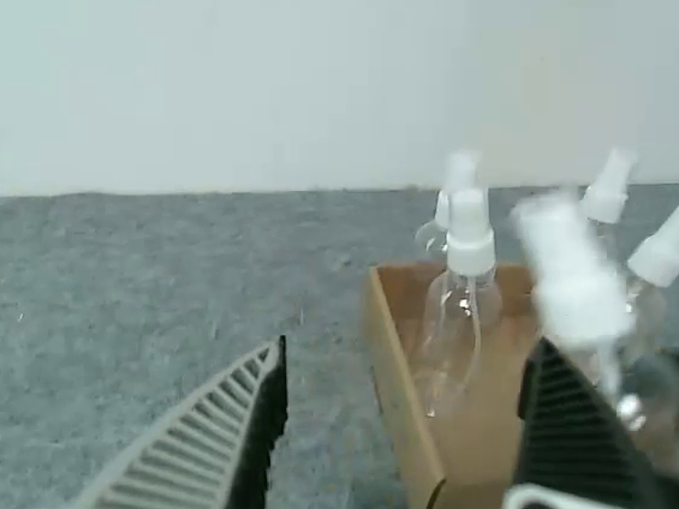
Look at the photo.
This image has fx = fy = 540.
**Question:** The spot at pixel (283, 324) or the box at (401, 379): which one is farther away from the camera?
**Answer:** the spot at pixel (283, 324)

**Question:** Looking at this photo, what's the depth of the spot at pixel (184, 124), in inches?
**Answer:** 19.2 in

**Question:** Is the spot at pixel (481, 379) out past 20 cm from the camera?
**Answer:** yep

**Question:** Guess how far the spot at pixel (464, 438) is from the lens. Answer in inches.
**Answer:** 11.6 in

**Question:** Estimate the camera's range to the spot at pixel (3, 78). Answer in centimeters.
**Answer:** 44.7 cm

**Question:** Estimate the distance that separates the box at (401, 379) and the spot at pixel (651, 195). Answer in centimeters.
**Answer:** 41.8 cm

